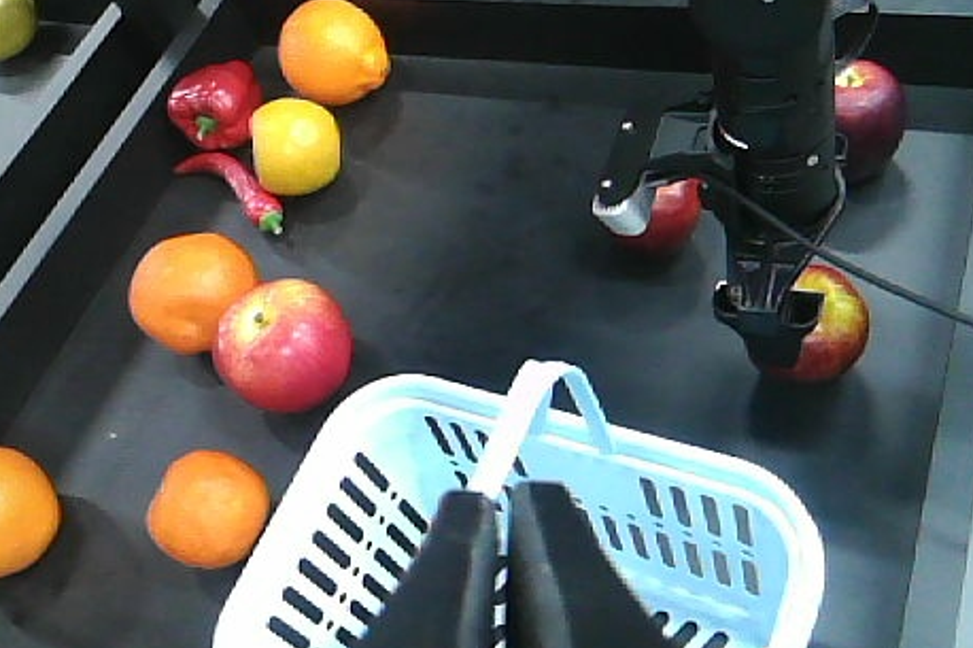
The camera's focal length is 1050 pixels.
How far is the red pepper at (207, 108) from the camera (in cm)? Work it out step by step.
Actual size ≈ 8.5 cm
Edges: (169, 116), (262, 97)
Apparent size = √((262 − 169)² + (116 − 97)²) = 95 px
Distance from the camera = focal length × actual size / apparent size = 1050 × 8.5 / 95 = 93.9 cm
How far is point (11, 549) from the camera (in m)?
0.726
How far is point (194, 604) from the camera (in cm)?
71.6
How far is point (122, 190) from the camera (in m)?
0.936
